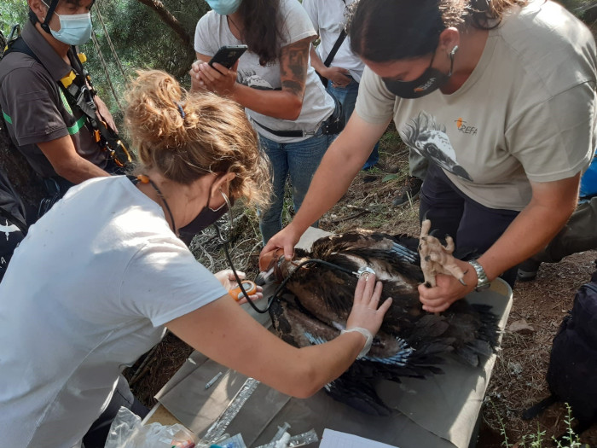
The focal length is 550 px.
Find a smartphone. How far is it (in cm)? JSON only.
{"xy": [228, 55], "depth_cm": 172.6}
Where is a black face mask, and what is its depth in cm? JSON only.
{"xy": [422, 81], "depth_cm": 133.4}
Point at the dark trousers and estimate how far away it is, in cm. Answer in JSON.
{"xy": [462, 218], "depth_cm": 171.5}
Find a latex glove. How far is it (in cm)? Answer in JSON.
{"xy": [368, 305], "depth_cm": 142.9}
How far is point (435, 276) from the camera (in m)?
1.409
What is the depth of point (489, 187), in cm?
152.6
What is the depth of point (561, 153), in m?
1.267
